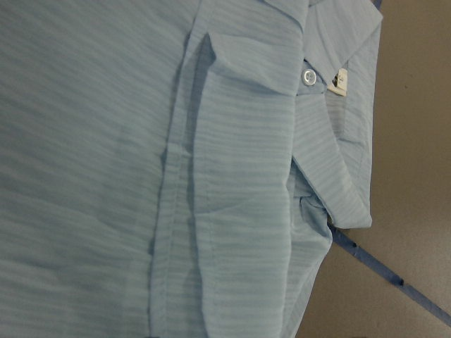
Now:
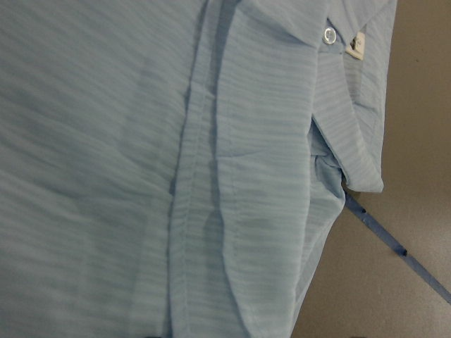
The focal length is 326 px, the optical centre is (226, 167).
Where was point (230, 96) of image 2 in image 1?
[207, 151]
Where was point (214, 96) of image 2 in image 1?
[191, 155]
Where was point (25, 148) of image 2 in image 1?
[6, 229]
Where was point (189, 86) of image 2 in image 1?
[165, 148]
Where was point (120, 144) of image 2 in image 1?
[98, 213]
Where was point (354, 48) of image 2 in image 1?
[336, 85]
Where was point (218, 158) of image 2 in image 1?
[196, 214]
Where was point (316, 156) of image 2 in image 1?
[301, 197]
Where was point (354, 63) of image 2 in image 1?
[337, 100]
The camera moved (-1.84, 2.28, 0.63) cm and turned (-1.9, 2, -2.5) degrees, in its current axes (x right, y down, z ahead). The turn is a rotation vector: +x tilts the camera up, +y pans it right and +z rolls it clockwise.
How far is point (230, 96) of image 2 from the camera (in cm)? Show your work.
In image 1: (207, 151)
Lens distortion: small
Without the rotation = (207, 151) rotated by (1.9, -2, 2.5) degrees = (196, 139)
Parallax in y = 139 - 96 = 43 px
Pixels from centre = 139 - 167 = -28 px
Depth = (focal length × move down - pixels from centre × move ahead) / parallax = (326 × 2.28 - (-28) × 0.63) / 43 = (743.28 - (-17.64)) / 43 = 760.92 / 43 = 17.7 cm
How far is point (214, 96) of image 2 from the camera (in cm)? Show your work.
In image 1: (191, 155)
Lens distortion: small
Without the rotation = (191, 155) rotated by (1.9, -2, 2.5) degrees = (180, 142)
Parallax in y = 142 - 96 = 46 px
Pixels from centre = 142 - 167 = -25 px
Depth = (focal length × move down - pixels from centre × move ahead) / parallax = (326 × 2.28 - (-25) × 0.63) / 46 = (743.28 - (-15.75)) / 46 = 759.03 / 46 = 16.5 cm
